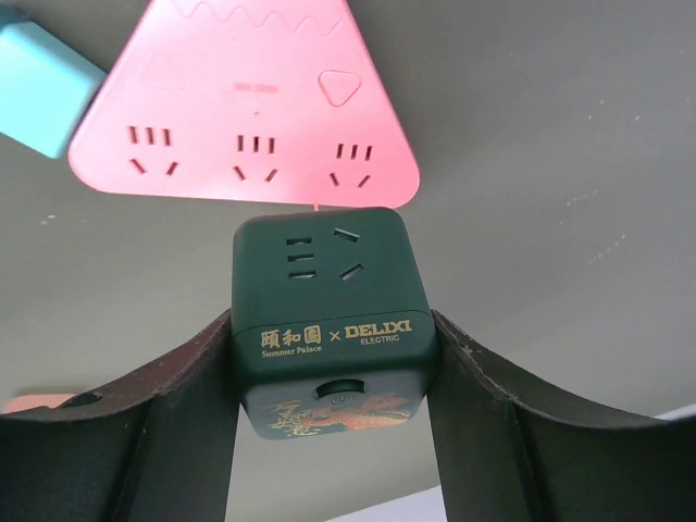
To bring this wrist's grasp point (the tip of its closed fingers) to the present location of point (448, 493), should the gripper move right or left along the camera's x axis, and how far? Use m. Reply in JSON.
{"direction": "right", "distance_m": 0.031}

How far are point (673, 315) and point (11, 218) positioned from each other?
0.434 meters

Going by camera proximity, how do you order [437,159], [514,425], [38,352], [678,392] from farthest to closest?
[678,392], [38,352], [437,159], [514,425]

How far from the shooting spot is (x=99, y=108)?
16.1 cm

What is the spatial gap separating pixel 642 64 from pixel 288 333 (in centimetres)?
22.8

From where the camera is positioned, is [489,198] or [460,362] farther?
[489,198]

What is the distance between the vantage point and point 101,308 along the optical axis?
24.7 cm

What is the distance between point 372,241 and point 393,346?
36mm

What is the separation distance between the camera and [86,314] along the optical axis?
24.8cm

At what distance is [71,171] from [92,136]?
5.2cm

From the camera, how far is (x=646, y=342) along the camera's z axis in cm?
32.9

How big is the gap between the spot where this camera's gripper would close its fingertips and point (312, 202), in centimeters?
6.5

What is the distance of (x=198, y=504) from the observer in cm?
9.7

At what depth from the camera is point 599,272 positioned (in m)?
0.284

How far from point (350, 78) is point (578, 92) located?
13.2 cm

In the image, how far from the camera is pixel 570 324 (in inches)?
12.06

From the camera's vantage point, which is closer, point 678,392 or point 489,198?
point 489,198

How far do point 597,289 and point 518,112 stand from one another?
0.147 metres

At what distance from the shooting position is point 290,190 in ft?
0.617

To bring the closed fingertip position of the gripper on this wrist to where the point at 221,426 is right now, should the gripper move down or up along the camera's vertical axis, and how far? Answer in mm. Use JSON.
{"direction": "down", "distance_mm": 23}

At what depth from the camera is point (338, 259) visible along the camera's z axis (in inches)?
5.12

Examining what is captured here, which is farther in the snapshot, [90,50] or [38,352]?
[38,352]

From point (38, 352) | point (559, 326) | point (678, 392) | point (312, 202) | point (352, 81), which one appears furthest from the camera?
point (678, 392)

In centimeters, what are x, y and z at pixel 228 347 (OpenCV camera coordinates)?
(-3.4, 2.3, 12.0)

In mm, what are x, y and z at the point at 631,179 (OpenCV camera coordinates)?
(168, -50, 249)

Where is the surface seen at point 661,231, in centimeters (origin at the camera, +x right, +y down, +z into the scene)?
(20.3, -2.2, 27.3)

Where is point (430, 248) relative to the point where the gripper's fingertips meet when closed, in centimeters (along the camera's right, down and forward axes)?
(5.3, -3.0, 10.6)
